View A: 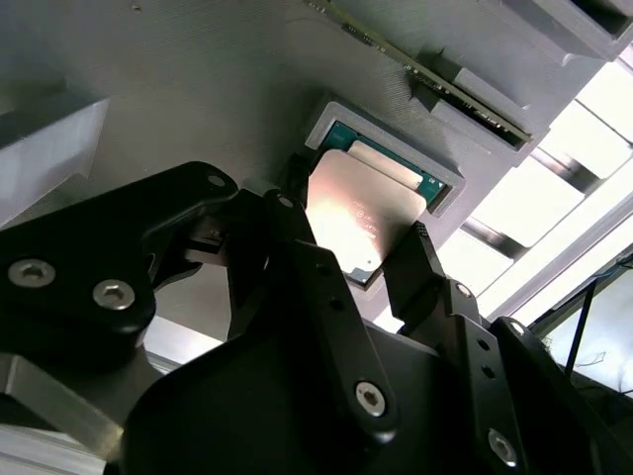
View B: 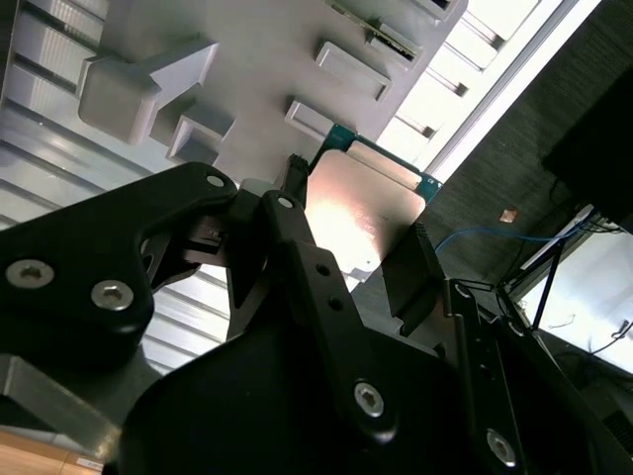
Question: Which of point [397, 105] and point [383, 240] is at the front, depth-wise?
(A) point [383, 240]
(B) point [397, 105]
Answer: (A) point [383, 240]

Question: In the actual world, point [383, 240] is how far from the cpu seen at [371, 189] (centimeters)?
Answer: 2.2 cm

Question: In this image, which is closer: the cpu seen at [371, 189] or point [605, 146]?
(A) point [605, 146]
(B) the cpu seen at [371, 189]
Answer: (B) the cpu seen at [371, 189]

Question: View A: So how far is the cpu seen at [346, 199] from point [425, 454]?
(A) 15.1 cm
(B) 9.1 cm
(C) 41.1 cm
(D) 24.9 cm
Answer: (B) 9.1 cm

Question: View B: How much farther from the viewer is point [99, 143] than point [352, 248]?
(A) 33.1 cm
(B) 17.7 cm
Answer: (B) 17.7 cm

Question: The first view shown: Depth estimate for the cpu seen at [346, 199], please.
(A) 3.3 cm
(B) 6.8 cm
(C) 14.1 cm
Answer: (C) 14.1 cm

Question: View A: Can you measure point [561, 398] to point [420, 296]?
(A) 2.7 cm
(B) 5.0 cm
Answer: (B) 5.0 cm

